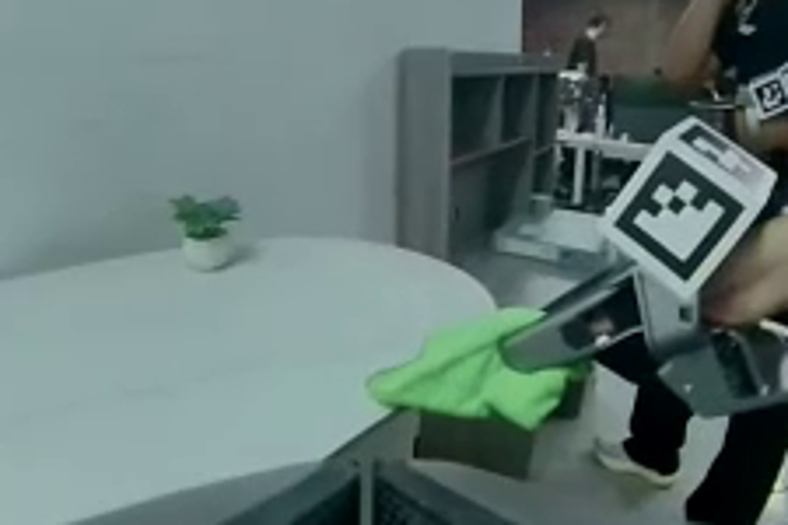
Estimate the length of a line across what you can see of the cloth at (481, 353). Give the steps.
True size ≈ 8.3 cm
Edges: (469, 422), (489, 311)
Size in the image = √((489 - 469)² + (422 - 311)²) = 113 px
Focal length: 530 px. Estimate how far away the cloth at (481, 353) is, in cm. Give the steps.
Depth = focal length × true size / size in the image = 530 × 8.3 / 113 = 38.9 cm
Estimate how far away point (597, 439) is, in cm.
168.6
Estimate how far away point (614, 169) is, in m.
3.458
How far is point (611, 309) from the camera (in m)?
0.291
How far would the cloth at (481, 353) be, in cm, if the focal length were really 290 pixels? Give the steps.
Depth = focal length × true size / size in the image = 290 × 8.3 / 113 = 21.3 cm
